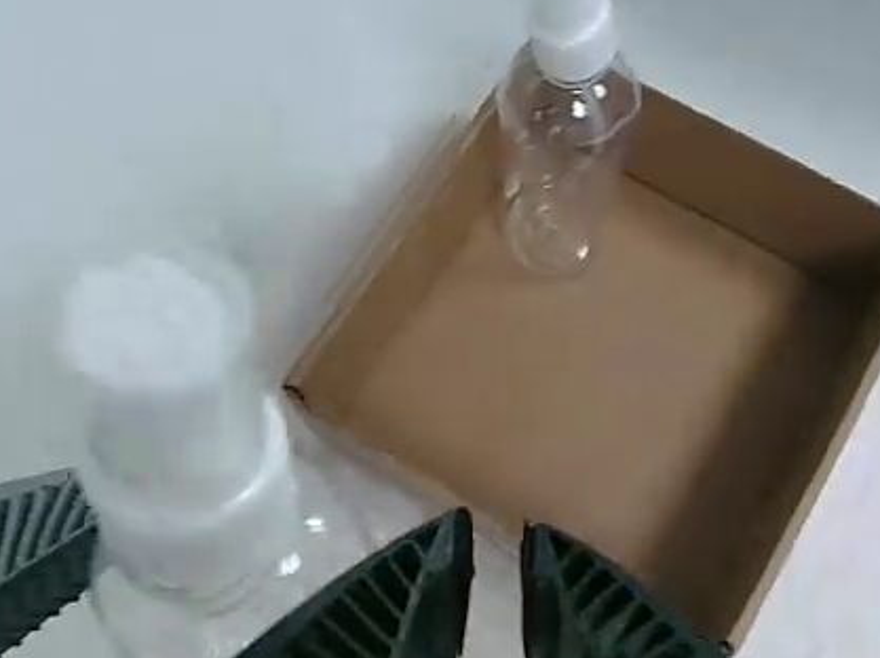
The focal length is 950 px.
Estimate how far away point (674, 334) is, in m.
0.37
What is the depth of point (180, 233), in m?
0.36
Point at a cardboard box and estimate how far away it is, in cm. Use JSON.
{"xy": [657, 405], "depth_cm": 36.3}
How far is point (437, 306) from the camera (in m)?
0.38
